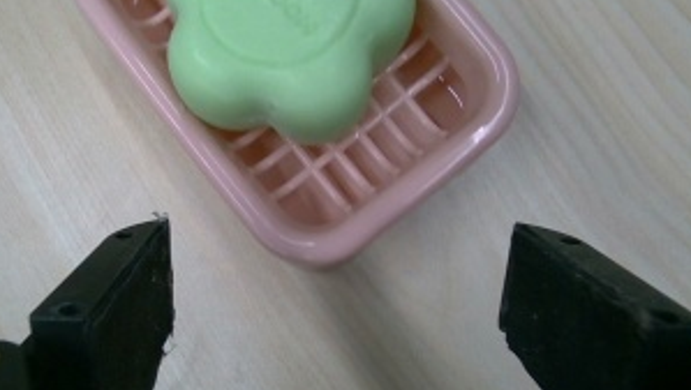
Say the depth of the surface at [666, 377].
About 0.070 metres.
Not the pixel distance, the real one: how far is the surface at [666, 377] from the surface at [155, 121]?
About 0.154 metres.
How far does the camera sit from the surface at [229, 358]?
About 0.160 metres.
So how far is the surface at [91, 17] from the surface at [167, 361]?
About 0.109 metres.
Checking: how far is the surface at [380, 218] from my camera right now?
About 0.133 metres.
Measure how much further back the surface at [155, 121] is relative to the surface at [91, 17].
About 0.030 metres.
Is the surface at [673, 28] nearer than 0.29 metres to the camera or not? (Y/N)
Y.
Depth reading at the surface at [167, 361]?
About 0.159 metres.
